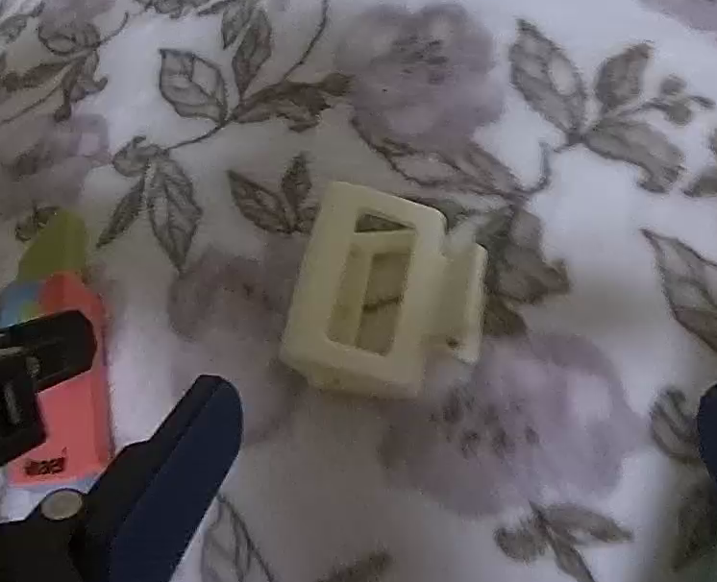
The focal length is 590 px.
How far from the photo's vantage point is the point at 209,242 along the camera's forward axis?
0.194 meters

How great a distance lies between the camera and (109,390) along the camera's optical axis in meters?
0.181

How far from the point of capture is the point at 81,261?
0.647 ft

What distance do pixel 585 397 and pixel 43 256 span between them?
0.183 metres

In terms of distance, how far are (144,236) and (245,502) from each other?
0.097 metres

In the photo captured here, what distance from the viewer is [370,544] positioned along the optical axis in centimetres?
15.1

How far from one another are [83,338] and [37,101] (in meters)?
0.146

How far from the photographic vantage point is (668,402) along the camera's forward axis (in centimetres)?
14.7

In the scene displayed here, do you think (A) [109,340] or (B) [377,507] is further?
(A) [109,340]

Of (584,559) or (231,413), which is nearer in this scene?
(231,413)

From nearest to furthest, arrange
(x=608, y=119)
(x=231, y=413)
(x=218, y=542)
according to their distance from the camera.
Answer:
(x=231, y=413) < (x=218, y=542) < (x=608, y=119)

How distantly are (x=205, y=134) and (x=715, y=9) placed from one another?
0.695 feet

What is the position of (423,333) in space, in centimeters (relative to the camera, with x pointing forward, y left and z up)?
(14.8, -1.6, -1.1)

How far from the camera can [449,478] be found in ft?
0.502

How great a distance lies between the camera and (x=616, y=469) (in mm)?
144

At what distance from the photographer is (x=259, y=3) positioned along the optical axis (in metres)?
0.231

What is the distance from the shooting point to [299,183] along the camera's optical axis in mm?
195

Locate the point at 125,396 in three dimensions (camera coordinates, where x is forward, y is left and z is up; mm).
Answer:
(180, 76, -35)

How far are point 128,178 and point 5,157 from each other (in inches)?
3.18

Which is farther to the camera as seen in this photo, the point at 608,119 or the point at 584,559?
the point at 608,119

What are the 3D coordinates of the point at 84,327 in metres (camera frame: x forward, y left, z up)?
(0.166, 0.083, -0.013)

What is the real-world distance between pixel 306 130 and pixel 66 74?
0.451 feet

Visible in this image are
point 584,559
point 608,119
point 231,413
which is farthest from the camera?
point 608,119
